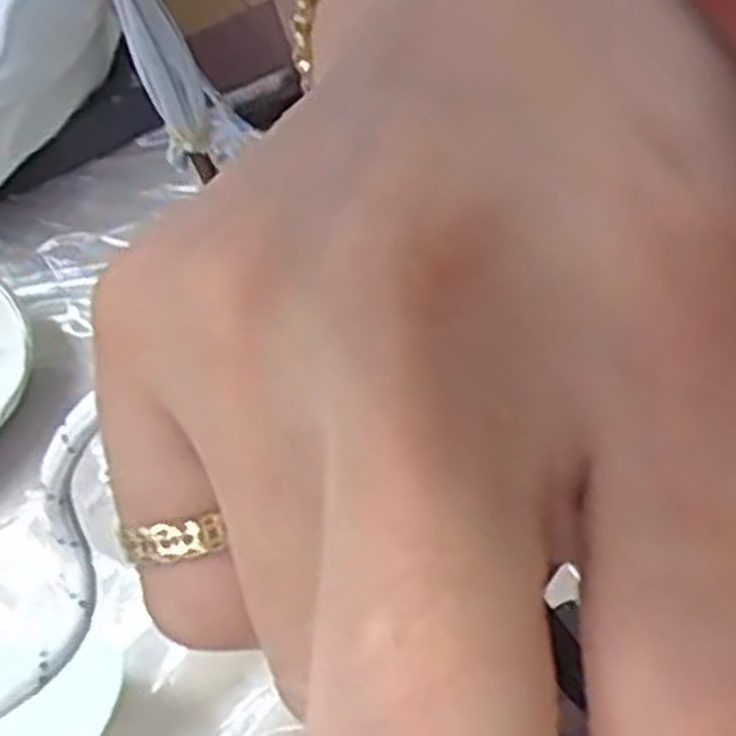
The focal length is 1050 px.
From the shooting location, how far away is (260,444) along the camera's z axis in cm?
10.6

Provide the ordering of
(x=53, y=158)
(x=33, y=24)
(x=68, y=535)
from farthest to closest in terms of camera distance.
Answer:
(x=53, y=158), (x=33, y=24), (x=68, y=535)

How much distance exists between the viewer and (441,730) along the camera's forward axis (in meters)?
0.076

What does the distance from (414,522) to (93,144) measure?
552mm

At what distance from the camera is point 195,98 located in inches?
18.52

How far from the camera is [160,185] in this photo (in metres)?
0.581

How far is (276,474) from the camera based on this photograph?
0.347 ft

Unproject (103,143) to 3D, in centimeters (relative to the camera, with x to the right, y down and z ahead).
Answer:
(-14.1, -11.9, 59.9)

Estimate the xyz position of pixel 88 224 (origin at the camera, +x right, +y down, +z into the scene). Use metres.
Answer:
(-0.144, -0.072, 0.571)

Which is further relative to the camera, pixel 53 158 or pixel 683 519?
pixel 53 158

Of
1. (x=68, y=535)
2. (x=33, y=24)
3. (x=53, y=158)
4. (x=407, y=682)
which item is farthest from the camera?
(x=53, y=158)

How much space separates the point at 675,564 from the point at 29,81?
0.522 m

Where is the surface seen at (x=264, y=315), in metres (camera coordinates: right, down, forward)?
(-0.010, -0.005, 0.102)

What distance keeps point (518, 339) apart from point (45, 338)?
0.465 m

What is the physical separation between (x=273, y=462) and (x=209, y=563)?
19 millimetres

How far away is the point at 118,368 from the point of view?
11.7cm

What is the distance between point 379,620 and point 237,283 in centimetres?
3.8

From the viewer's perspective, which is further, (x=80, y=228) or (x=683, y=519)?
(x=80, y=228)

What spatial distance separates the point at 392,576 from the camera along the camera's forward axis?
8.1cm

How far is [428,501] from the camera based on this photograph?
0.083 m

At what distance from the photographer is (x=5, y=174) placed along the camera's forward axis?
572mm

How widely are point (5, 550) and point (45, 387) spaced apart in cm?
7.9

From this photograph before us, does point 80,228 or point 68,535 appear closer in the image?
point 68,535
